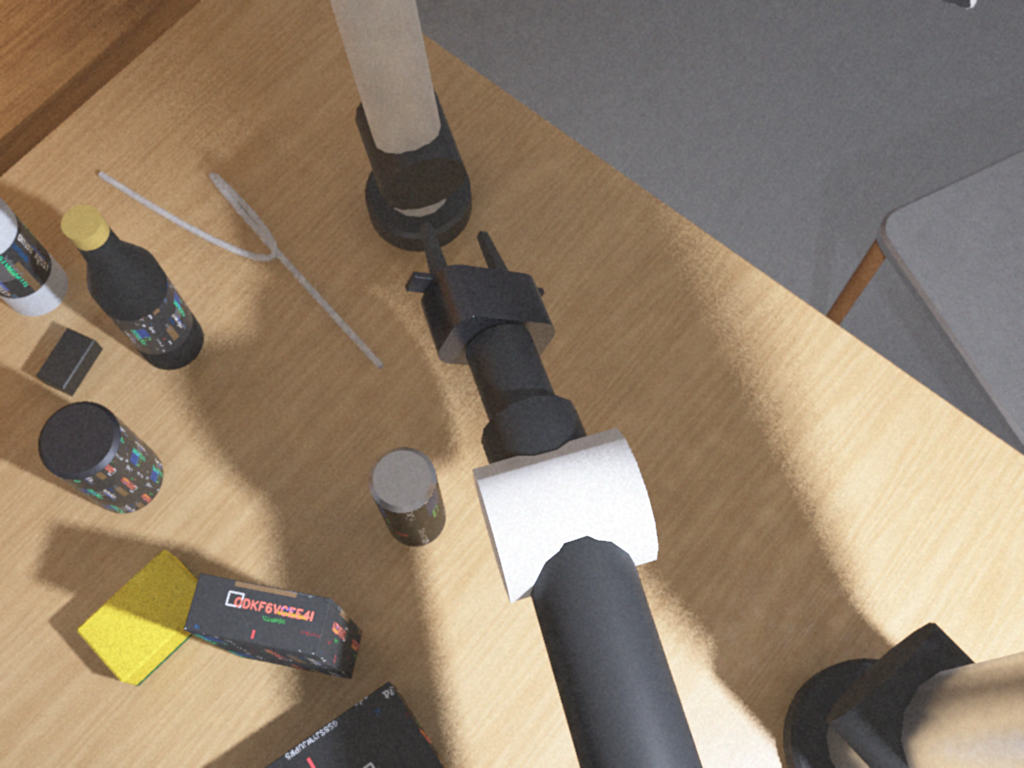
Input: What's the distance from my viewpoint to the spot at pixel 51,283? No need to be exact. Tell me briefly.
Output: It's 1024 mm away.
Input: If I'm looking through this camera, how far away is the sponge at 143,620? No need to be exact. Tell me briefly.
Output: 906 mm from the camera.
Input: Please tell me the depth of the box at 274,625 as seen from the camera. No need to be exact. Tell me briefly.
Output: Depth: 773 mm.
